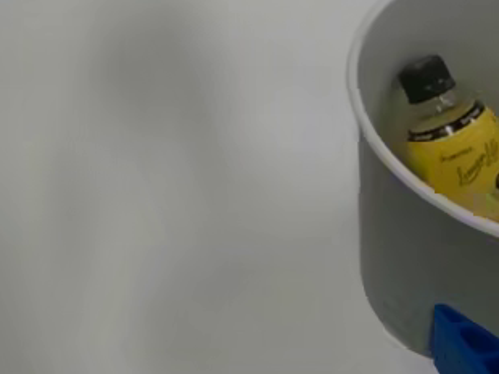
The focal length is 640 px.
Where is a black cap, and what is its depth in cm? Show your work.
Position in the image: (424, 79)
Edge pixels: (404, 89), (446, 68)
Apparent size = sqrt((446 - 404)^2 + (89 - 68)^2) = 47 px
Real size ≈ 3.0 cm
Distance = focal length * real size / apparent size = 640 * 3.0 / 47 = 40.9 cm
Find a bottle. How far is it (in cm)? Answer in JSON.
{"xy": [451, 139], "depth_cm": 40.7}
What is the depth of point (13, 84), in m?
0.71
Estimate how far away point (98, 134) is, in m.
0.65
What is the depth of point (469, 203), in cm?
41.1
